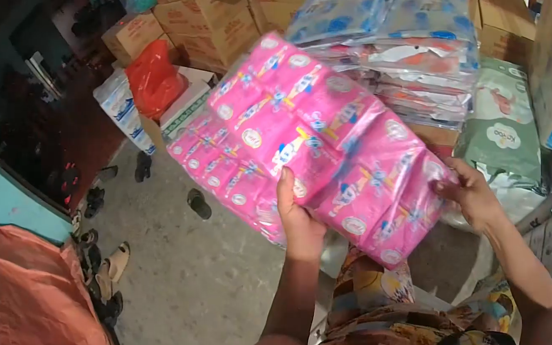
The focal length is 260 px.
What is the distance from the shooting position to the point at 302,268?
1.183ft

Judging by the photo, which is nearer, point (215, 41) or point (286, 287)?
point (286, 287)

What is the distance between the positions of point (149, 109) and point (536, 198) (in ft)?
5.494

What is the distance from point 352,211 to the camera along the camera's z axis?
326 millimetres

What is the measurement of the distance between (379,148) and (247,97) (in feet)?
0.704

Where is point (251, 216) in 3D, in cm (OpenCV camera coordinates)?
(-5.3, 9.4, 53.8)

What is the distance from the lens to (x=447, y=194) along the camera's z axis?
1.001 ft

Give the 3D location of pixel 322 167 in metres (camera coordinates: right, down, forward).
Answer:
(0.059, -0.006, 0.321)

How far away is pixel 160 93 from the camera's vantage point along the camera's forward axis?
1.140 metres

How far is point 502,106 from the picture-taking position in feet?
1.607

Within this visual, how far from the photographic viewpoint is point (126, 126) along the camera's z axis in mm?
1531

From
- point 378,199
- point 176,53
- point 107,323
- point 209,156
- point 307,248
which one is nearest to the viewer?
point 378,199

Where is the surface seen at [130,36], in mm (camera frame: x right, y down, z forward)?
(-922, -788, 1217)

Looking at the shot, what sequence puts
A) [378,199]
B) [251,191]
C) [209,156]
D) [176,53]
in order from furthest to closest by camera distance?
[176,53], [209,156], [251,191], [378,199]

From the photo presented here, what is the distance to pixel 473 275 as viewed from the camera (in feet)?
2.517

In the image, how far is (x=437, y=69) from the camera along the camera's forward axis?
37.4cm

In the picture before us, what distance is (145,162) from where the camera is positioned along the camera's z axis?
5.643 ft

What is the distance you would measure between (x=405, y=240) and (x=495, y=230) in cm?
13.7

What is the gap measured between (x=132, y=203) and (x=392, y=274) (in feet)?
5.667

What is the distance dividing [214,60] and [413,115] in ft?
3.708

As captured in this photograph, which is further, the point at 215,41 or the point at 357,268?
the point at 215,41

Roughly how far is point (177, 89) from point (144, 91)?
211 mm
